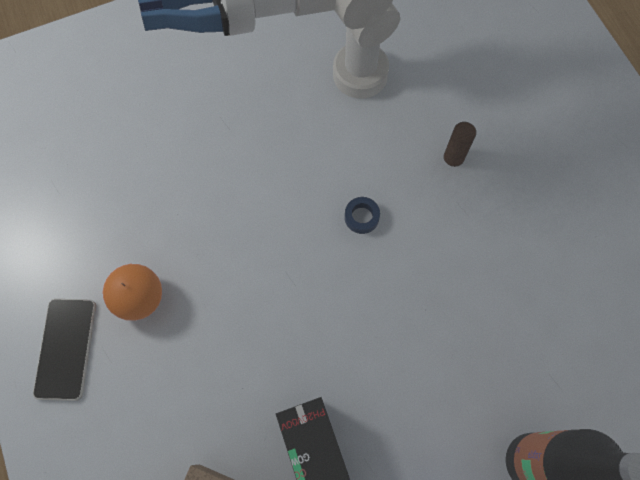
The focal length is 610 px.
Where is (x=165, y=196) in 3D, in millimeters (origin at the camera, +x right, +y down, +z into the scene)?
(-239, -67, 940)

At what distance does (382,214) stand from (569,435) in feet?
1.349

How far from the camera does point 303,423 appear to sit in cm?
75.4

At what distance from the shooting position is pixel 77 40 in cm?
103.5

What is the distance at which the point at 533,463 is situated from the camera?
0.698 m

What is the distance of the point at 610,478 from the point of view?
561mm

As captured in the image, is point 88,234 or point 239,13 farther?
point 88,234

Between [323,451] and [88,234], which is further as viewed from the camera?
[88,234]

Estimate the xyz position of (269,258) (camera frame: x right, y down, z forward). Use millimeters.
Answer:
(-75, 28, 905)

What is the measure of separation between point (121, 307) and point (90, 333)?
8.6 centimetres

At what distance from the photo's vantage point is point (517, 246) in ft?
2.970

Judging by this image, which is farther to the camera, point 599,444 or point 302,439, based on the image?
point 302,439

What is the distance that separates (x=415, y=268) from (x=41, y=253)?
1.835 feet

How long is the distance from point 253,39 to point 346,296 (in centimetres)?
47.1

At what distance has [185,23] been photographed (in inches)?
25.18

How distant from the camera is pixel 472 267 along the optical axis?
89.6 cm

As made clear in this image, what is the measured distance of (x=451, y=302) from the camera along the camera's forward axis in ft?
2.886
